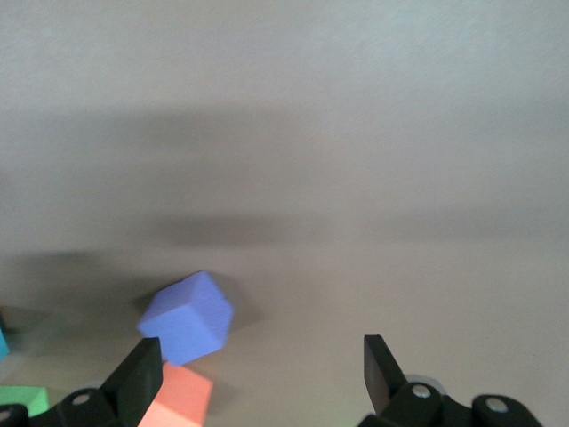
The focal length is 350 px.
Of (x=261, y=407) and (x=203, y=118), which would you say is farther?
(x=261, y=407)

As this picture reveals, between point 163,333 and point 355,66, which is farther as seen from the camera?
point 163,333

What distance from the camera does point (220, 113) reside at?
11.93 inches

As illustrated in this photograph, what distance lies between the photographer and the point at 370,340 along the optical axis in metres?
0.142

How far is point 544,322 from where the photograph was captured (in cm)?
38.3

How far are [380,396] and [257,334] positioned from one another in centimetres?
28.7

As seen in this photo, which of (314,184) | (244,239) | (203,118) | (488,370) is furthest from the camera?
(488,370)

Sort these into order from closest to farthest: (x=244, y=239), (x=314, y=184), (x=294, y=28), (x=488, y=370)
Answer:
(x=294, y=28) < (x=314, y=184) < (x=244, y=239) < (x=488, y=370)

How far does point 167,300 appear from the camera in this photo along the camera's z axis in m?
0.338

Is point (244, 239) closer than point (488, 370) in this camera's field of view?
Yes

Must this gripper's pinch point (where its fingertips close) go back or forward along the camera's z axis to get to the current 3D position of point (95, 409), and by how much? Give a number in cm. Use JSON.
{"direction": "back", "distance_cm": 6.7}

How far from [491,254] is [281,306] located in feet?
0.742

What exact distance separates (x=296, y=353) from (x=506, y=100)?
0.335m

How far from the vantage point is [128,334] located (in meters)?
0.396

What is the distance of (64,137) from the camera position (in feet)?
1.026

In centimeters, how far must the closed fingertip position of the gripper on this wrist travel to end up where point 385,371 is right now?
6.4

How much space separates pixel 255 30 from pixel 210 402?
16.70 inches

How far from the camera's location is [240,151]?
31.5cm

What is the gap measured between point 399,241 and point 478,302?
0.121 metres

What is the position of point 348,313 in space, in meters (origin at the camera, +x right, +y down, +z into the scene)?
(0.069, 0.109, 0.380)

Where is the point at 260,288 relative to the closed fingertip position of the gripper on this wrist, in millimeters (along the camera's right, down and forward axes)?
(-17, 19, 206)

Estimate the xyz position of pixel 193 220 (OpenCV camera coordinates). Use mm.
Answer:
(-93, 5, 342)

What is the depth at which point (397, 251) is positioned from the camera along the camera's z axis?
0.352 m

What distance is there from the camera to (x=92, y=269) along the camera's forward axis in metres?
0.363

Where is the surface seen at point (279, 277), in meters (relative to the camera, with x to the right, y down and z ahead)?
(-0.007, 0.067, 0.365)

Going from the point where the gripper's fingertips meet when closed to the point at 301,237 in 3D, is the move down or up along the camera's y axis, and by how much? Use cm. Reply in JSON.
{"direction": "up", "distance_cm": 3.7}

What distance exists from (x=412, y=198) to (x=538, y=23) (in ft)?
0.557
